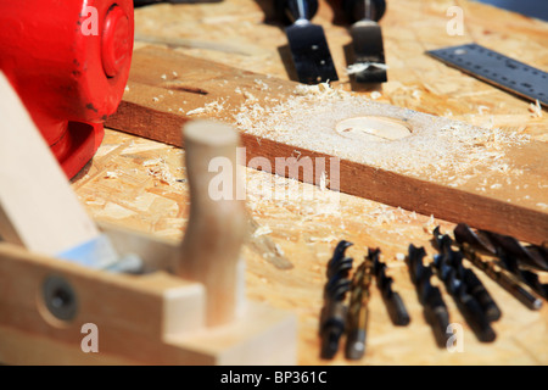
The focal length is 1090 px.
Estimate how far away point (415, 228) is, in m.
0.663
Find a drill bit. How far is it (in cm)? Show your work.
Location: (463, 289)
Edge pixels: (434, 230), (492, 340)
Apparent size = sqrt((492 - 434)^2 + (340 - 230)^2) = 124 px
True size: about 6.7 cm
Depth = focal length * true size / apparent size = 1090 * 6.7 / 124 = 58.9 cm
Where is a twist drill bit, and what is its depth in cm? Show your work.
Location: (335, 300)
Edge pixels: (328, 357), (342, 240)
Apparent size = sqrt((342 - 328)^2 + (357 - 240)^2) = 118 px
True size: about 6.1 cm
Depth = focal length * true size / apparent size = 1090 * 6.1 / 118 = 56.3 cm
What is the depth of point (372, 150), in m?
0.703
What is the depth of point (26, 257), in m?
0.505
